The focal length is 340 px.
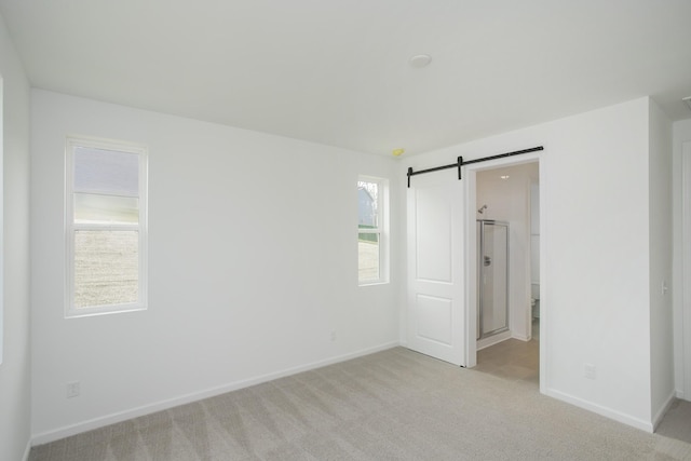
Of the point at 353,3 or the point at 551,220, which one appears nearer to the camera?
the point at 353,3

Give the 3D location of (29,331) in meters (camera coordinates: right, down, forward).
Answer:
(-2.26, 0.73, 2.42)

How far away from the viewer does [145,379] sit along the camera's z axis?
288 cm

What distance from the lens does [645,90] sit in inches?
99.8

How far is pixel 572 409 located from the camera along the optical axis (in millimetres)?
2934

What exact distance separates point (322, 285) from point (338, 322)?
523 mm

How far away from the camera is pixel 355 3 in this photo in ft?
5.33

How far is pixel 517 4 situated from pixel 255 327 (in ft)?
10.9

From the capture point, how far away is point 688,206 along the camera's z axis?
3.13m

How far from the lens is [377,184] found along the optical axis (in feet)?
15.6

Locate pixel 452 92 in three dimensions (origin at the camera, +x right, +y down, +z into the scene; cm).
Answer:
(83, -106, 260)

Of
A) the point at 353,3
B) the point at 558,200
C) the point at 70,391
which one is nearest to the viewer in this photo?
the point at 353,3

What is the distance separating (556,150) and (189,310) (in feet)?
12.2

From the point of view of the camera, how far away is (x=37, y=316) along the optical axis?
8.14ft

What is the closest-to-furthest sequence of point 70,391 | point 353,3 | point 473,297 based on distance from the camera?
point 353,3, point 70,391, point 473,297

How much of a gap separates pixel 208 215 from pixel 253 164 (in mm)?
701

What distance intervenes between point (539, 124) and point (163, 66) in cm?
326

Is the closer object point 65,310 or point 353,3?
point 353,3

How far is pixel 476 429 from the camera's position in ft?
8.64

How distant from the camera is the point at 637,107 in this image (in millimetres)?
2695

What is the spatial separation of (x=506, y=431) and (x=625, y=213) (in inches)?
78.4

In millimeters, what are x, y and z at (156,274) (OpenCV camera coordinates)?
(-1652, 386, 2941)

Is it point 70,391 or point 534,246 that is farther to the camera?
point 534,246
